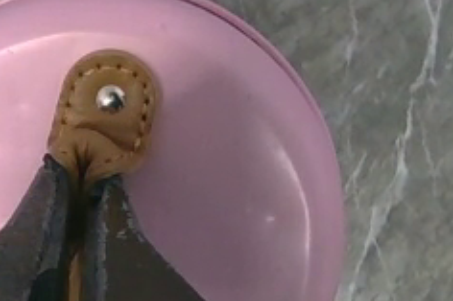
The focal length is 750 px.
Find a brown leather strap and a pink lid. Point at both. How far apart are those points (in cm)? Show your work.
Brown leather strap: pixel (96, 140), depth ≈ 14.4 cm
Pink lid: pixel (238, 188), depth ≈ 15.4 cm
Gap in the image plane ≈ 3.1 cm
Depth gap = 15.4 − 14.4 = 1.0 cm
Distance = √(gap in the image plane² + depth gap²) = √(3.1² + 1.0²) = 3.3 cm
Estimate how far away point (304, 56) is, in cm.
34.0
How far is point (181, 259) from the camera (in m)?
0.155
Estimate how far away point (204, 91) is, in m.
0.153
